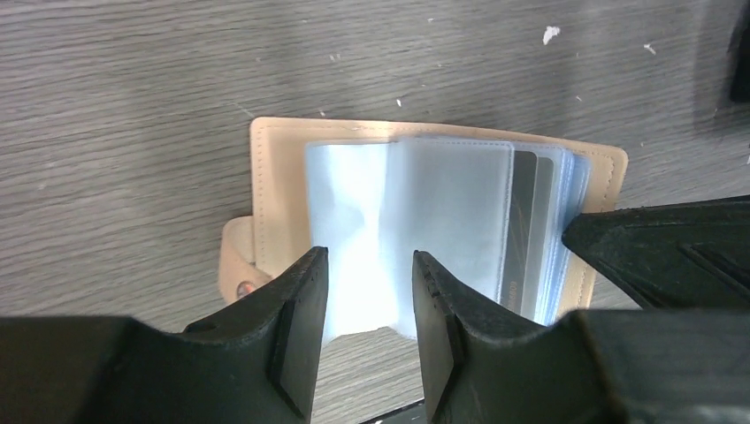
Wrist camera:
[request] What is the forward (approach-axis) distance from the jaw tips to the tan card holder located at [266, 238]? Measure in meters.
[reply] 0.017 meters more.
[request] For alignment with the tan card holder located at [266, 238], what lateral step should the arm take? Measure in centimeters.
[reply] For the tan card holder located at [266, 238]: 4.5 centimeters to the left.
